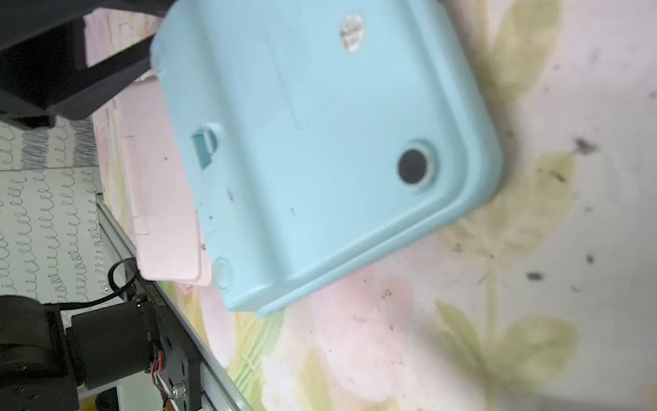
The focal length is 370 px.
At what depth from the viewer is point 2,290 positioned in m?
0.563

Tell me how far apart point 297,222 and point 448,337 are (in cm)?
5.5

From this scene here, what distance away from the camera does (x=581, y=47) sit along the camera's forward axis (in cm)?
7.2

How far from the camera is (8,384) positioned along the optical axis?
0.909ft

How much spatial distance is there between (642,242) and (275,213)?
0.095 metres

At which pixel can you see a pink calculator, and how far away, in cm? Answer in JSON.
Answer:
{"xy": [163, 192], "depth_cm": 23.1}

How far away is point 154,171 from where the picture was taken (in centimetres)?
23.1

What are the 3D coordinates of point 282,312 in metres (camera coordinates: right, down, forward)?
(-0.022, 0.049, 0.183)

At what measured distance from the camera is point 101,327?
0.336 m

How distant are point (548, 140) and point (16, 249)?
0.686m

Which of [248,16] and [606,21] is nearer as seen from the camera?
[606,21]

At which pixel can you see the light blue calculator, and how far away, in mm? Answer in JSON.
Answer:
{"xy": [327, 122], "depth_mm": 106}

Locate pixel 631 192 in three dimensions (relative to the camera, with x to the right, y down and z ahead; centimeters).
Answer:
(5.8, -0.2, 6.7)

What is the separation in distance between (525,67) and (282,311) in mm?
144

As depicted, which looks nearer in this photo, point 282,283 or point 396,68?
point 396,68

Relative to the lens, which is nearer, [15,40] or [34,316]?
[15,40]

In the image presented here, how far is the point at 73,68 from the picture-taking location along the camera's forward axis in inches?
7.09

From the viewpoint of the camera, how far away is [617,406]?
7.2 centimetres

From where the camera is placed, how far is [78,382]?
318 millimetres
